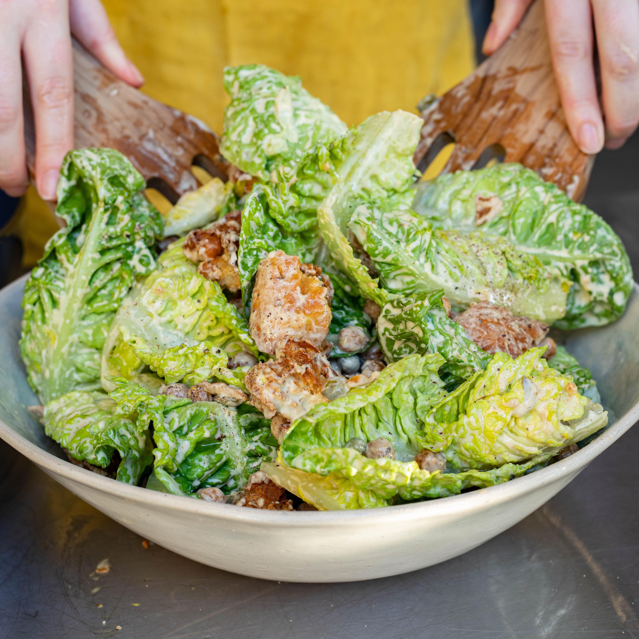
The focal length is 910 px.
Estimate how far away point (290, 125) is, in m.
0.403
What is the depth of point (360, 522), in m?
0.280
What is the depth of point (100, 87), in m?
0.462
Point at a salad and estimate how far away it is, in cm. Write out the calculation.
Position in the image: (315, 315)
Endpoints: (24, 315), (619, 315)
Size in pixels = 619 - 24 = 595 px
Physical size: about 23.8 cm
Distance = focal length * physical size / size in pixels = 910 * 23.8 / 595 = 36.4 cm
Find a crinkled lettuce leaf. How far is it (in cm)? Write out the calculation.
Position in the image: (402, 475)
Endpoints: (295, 467), (542, 465)
Size in pixels = sqrt((542 - 295)^2 + (467 - 465)^2) = 247 px
Physical size: about 8.0 cm
Distance = focal length * physical size / size in pixels = 910 * 8.0 / 247 = 29.5 cm
